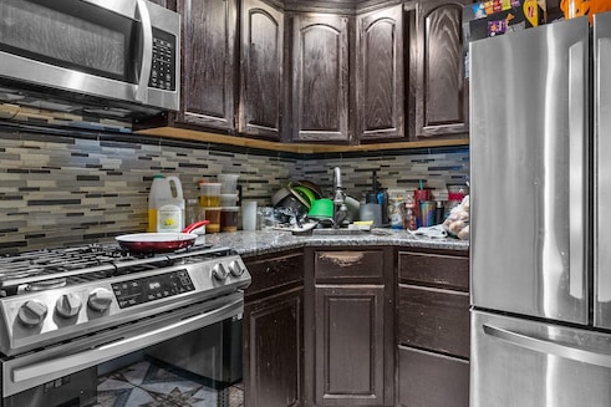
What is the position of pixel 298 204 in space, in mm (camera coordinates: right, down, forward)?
(-46, 7, 2650)

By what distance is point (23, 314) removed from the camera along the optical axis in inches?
39.4

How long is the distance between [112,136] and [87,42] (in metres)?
0.54

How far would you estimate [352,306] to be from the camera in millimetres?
2019

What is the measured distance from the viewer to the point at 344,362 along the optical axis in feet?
6.65

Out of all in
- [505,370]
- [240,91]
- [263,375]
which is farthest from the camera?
[240,91]

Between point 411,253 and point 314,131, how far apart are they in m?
0.90

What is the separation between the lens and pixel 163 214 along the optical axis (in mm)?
1931

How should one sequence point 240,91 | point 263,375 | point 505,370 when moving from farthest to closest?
point 240,91, point 263,375, point 505,370

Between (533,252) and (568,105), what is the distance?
1.53 ft

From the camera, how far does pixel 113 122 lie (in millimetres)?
1919

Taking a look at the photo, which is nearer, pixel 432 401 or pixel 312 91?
pixel 432 401

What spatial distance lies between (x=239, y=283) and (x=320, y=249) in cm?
54

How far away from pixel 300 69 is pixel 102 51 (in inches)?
46.2

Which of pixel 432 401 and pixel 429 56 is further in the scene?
pixel 429 56

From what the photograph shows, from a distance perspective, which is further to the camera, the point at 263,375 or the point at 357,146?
the point at 357,146

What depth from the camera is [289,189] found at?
266 centimetres

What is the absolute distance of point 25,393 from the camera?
1.02 m

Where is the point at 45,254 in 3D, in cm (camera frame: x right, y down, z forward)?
(-91, 18, 153)

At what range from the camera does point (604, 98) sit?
129 cm

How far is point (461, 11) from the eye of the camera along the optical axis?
2.21 metres

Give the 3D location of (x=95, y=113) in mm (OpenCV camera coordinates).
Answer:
(-862, -367, 1798)

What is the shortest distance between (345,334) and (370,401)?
33 centimetres
